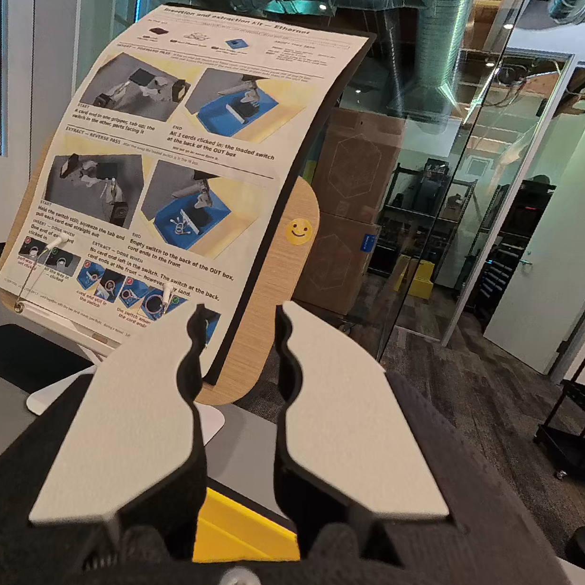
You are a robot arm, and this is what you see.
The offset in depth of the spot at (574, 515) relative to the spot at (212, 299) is 143.9cm.
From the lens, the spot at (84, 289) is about 38.3cm away.
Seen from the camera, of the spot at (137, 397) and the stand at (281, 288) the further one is the stand at (281, 288).
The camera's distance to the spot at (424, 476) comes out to 7.0cm.
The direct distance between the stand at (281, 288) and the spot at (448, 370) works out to 317.2cm.
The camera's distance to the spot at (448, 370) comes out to 320.6cm.
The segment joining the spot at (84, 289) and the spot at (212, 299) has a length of 14.5cm.
